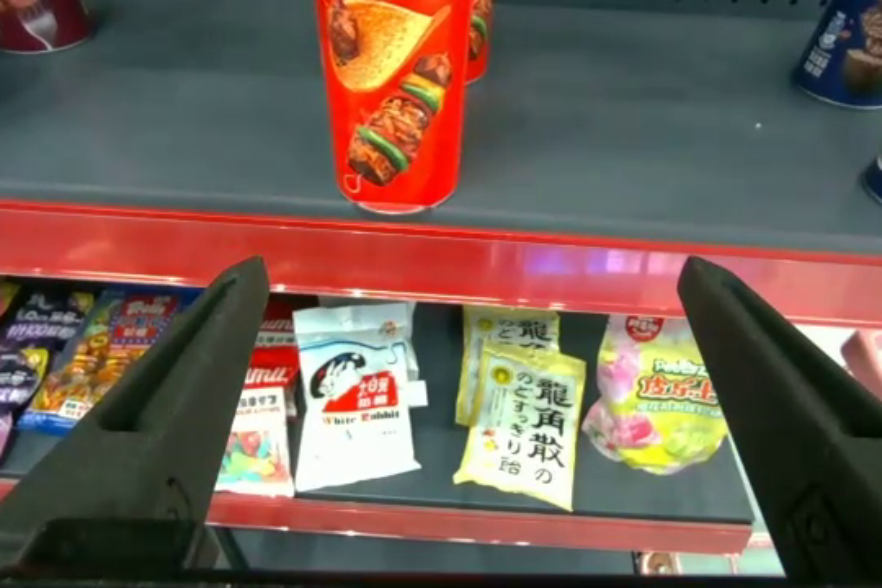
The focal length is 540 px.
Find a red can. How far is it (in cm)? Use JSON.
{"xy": [392, 41], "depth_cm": 20.4}
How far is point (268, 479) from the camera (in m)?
0.600
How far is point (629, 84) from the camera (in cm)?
38.4
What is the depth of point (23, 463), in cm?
61.7
